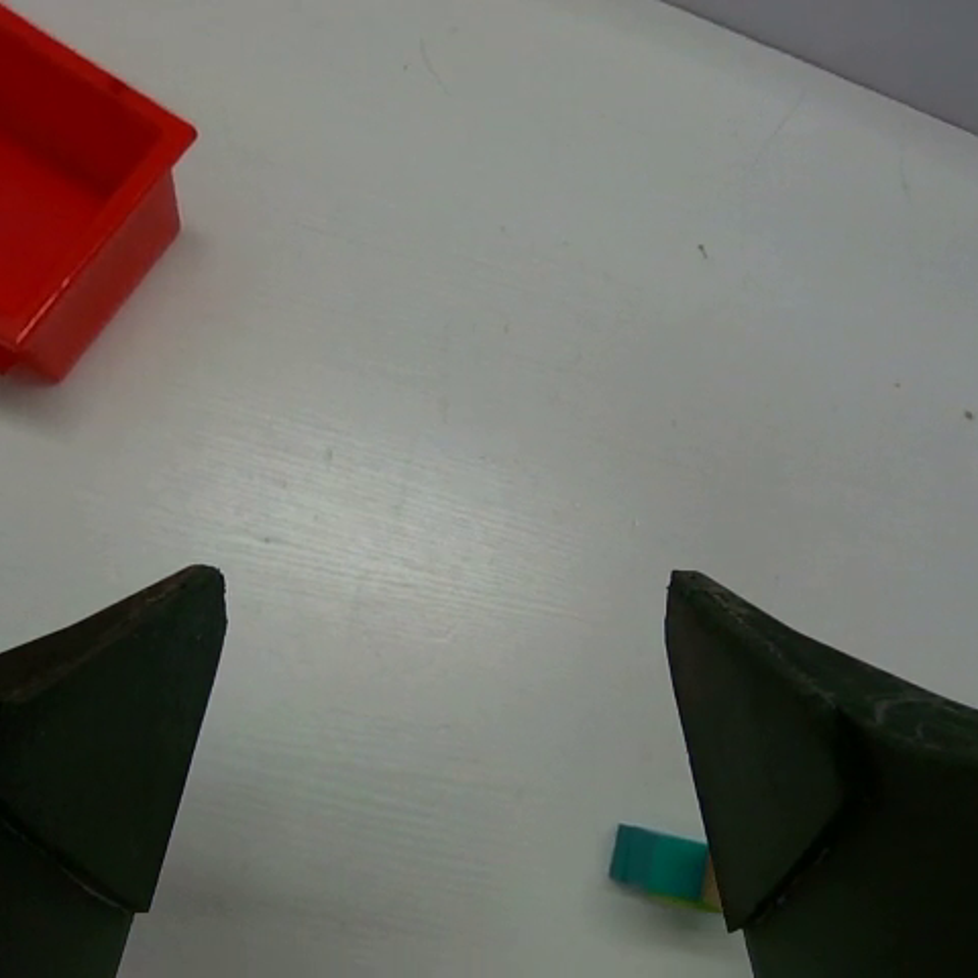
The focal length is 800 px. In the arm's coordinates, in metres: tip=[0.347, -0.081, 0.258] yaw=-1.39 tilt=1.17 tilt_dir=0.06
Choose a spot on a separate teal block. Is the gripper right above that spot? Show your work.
Separate teal block: pixel (659, 864)
Where the gripper would land: (308, 665)
Error right in the picture: about 0.158 m
Error up in the picture: about -0.088 m
Picture right, in the arm's axes = (cos(yaw), sin(yaw)) = (cos(-1.39), sin(-1.39)) = (0.180, -0.984)
Picture up, in the arm's axes = (-sin(yaw), cos(yaw)) = (0.984, 0.180)
Move = error right * picture right + error up * picture up = 0.158 * (0.180, -0.984) + (-0.088) * (0.984, 0.180) = (-0.058, -0.171) m
Goal = tip + move = (0.347, -0.081) + (-0.058, -0.171) = (0.289, -0.252) m
Distance to move = sqrt((-0.058)^2 + (-0.171)^2) = 0.181 m
Lined up (within 0.02 m)? 0.181 >= 0.02, so no
